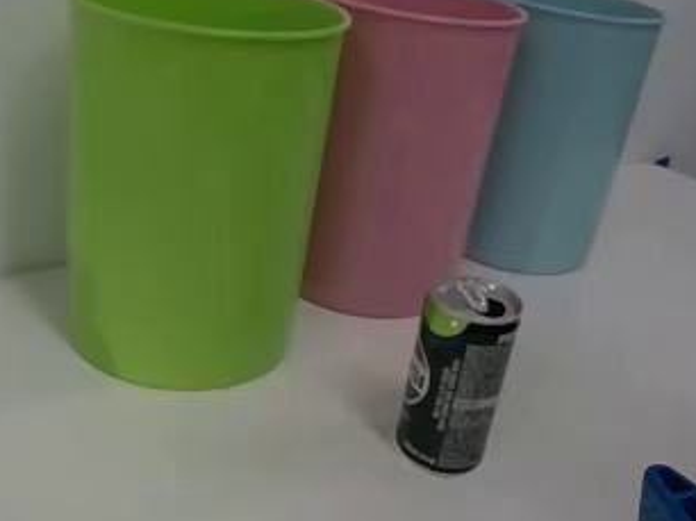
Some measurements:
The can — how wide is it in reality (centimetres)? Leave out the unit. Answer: 4.7
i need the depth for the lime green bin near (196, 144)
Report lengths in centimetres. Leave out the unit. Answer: 45.4
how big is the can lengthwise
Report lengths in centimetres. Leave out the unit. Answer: 10.7
